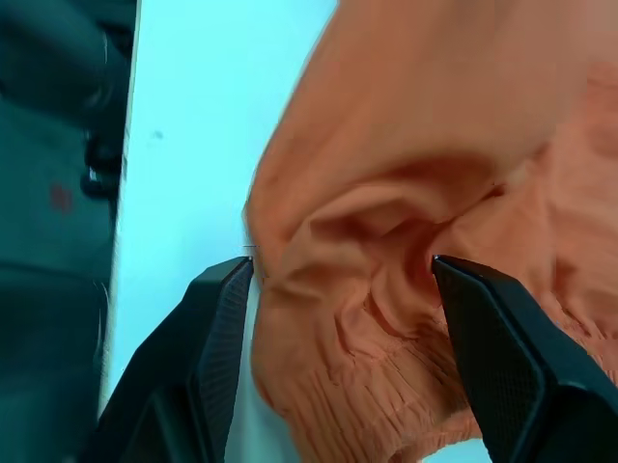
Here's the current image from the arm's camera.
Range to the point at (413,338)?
approximately 10.1 cm
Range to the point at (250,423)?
approximately 10.8 cm
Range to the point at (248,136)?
approximately 12.8 cm
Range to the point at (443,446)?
approximately 9.7 cm
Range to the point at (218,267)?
approximately 8.7 cm
